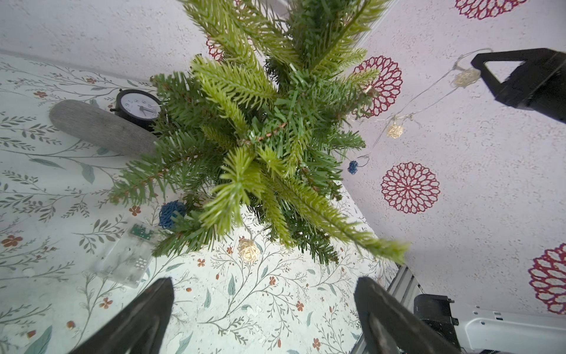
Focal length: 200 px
Operator: Is the spot at pixel [280, 191] nearer the camera than the cream ball at [249, 249], or is it the reverse?
Robot: the spot at pixel [280, 191]
Operator: Is the black alarm clock at [140, 105] less than 90 cm away from where the picture was taken?
Robot: yes
Operator: What's the distance to the spot at pixel [397, 112] from the camera position?
Robot: 73.0 cm
Operator: nearer the camera? the spot at pixel [379, 25] or the spot at pixel [63, 245]
Robot: the spot at pixel [63, 245]
